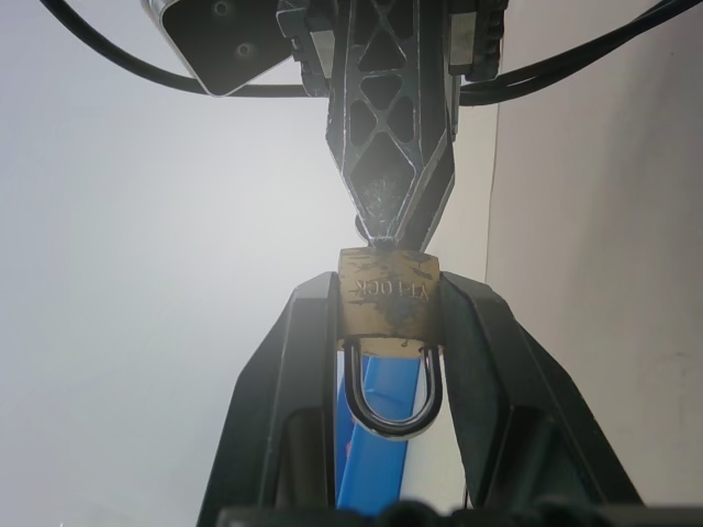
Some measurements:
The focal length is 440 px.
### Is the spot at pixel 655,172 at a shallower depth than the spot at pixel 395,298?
No.

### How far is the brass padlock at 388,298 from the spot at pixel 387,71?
About 2.0 inches, straight-line.

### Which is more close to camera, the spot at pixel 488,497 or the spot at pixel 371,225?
Going with the spot at pixel 488,497.

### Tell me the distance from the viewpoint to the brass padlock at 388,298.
About 3.6 inches.

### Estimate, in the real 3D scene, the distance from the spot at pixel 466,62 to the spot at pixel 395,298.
Around 2.7 inches.

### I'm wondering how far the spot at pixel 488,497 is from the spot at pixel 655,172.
That's roughly 8.2 inches.

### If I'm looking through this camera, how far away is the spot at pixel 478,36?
Somewhere near 4.3 inches.

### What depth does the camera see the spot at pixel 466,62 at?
4.5 inches or so.

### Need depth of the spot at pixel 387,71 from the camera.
It's about 3.9 inches away.

